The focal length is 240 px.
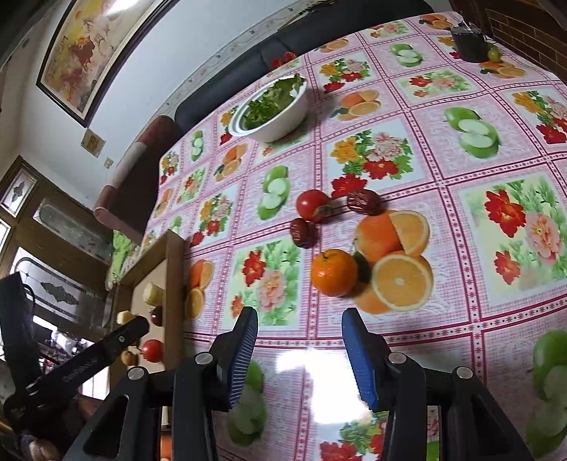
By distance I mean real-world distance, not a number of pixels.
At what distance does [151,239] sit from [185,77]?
1.58 m

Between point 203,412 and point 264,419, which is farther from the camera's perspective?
point 264,419

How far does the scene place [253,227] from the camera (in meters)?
0.29

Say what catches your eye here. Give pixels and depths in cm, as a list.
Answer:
- orange (334, 272): 16.2 cm

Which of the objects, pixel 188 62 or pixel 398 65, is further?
pixel 188 62

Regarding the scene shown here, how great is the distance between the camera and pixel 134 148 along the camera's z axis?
1.39 m

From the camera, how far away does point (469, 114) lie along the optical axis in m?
0.18

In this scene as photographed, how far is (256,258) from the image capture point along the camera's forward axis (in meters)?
0.26

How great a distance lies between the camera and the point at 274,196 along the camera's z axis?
11.56 inches

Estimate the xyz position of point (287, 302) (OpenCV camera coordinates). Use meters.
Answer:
(0.003, 0.063, 0.204)

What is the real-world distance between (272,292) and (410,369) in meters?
0.17

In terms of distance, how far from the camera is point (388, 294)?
0.509 ft

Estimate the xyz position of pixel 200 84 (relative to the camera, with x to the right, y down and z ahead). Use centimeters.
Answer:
(-64.0, -111.9, 148.4)

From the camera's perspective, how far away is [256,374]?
0.593 ft

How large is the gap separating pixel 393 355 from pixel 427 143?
0.21 m

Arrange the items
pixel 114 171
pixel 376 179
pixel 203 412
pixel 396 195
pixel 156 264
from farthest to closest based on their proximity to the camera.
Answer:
pixel 114 171, pixel 156 264, pixel 376 179, pixel 396 195, pixel 203 412

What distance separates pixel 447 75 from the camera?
229 mm

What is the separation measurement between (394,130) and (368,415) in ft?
0.90
